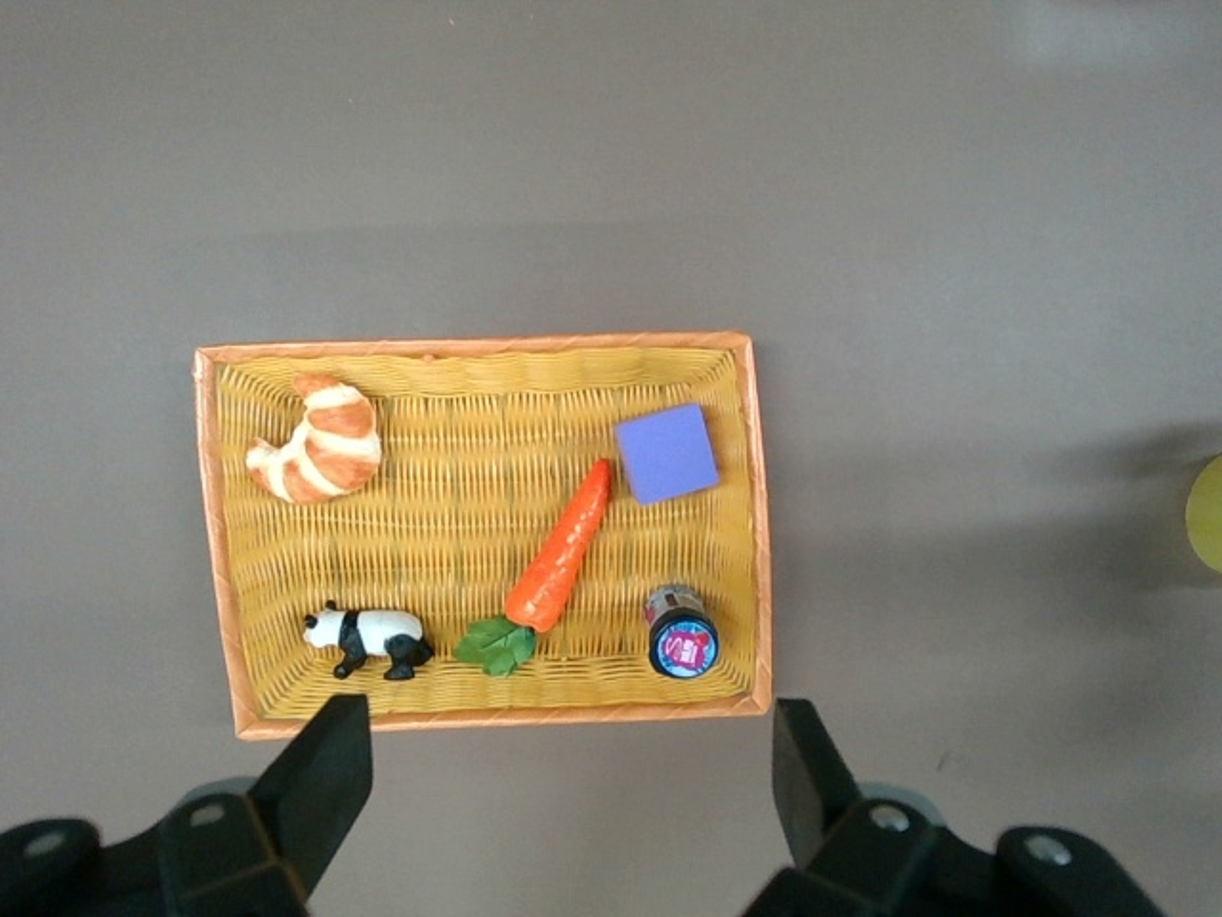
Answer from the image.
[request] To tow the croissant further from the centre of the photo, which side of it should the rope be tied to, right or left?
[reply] left
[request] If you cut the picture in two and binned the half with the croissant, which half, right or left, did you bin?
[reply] left
